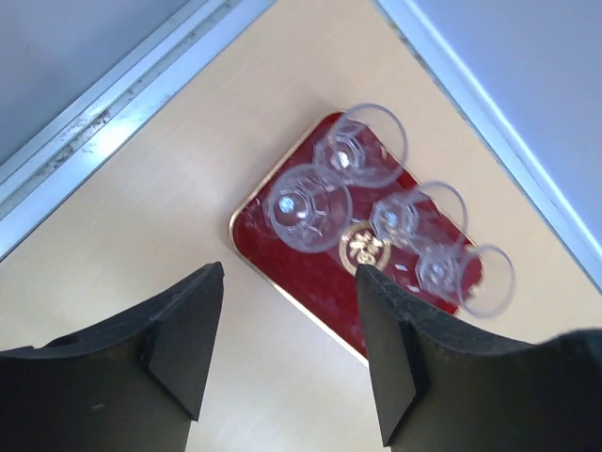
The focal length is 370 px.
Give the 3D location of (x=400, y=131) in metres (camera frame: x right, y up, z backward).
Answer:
(0.099, 0.102, -0.375)

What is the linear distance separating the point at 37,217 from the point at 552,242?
1.761ft

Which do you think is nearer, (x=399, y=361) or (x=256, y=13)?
(x=399, y=361)

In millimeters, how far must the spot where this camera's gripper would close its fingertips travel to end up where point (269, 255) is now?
186

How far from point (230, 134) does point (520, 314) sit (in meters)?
0.384

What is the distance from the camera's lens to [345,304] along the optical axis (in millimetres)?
359

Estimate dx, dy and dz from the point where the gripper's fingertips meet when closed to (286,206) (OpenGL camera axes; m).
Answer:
(-0.009, 0.038, -0.176)

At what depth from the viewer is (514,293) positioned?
16.77 inches

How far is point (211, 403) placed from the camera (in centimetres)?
32.2

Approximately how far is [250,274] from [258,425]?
0.457ft

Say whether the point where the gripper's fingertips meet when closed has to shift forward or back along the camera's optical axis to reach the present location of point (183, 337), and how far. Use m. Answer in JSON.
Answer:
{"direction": "back", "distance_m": 0.050}

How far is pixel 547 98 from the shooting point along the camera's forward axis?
0.367 metres

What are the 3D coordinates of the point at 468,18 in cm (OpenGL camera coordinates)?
(16.3, 21.0, -35.9)

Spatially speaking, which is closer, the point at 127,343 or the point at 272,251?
the point at 127,343

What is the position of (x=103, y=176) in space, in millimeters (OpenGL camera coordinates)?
(-160, 44, -292)

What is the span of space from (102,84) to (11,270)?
0.166m

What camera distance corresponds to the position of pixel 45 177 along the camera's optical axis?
0.965 ft

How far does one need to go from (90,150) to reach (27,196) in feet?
0.197

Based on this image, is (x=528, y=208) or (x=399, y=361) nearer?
(x=399, y=361)

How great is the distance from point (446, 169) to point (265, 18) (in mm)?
234

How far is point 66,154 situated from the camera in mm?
299

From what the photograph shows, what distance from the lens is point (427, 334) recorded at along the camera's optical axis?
77mm

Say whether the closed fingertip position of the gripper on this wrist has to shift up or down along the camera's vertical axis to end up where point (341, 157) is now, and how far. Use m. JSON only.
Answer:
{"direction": "up", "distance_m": 0.084}

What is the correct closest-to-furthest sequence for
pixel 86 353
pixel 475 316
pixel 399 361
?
pixel 86 353 < pixel 399 361 < pixel 475 316

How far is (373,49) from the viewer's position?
364mm

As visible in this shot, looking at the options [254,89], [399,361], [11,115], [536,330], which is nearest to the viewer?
[399,361]

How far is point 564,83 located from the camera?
34.3cm
